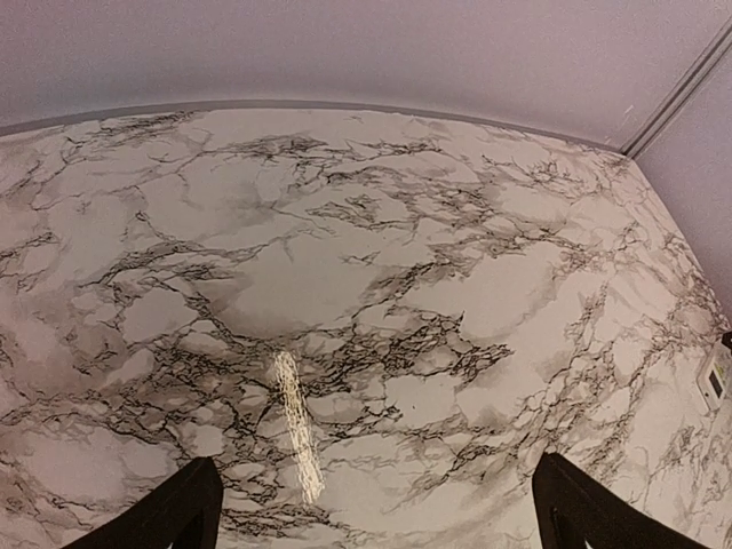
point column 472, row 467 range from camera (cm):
26
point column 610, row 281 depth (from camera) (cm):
42
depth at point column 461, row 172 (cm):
43
